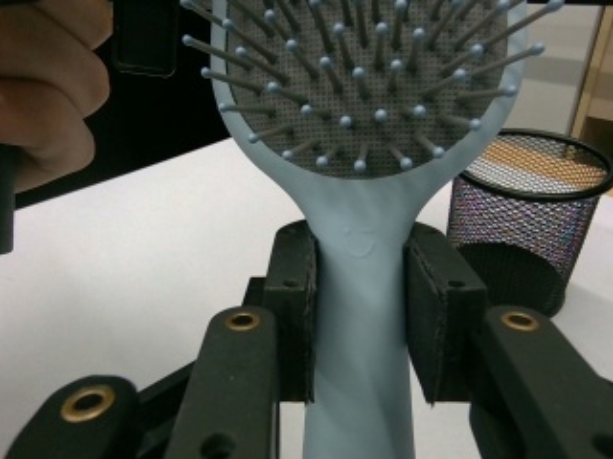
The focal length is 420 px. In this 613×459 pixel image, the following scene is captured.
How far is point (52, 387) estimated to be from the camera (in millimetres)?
253

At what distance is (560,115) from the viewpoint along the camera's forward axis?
4.270 feet

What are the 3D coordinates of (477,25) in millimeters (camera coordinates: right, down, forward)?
(35, -41, 83)

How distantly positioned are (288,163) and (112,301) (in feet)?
0.885

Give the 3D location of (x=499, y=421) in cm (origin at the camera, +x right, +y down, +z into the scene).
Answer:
(3.1, 3.1, 6.5)

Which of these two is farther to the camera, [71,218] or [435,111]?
[71,218]

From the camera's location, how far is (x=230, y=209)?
41.2 centimetres

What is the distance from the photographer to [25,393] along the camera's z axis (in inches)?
9.90

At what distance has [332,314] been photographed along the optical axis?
0.090 metres

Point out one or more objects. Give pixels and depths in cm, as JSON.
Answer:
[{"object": "bristles", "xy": [364, 87], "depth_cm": 8.7}]

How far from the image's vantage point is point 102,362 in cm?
26.6

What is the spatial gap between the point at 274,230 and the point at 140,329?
5.46 inches

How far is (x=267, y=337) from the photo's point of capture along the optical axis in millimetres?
66

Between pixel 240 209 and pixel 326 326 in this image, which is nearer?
pixel 326 326

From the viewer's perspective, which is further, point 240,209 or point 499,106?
point 240,209

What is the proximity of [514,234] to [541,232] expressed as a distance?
0.013 m

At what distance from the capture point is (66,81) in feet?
0.450

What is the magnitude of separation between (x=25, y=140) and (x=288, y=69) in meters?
0.093
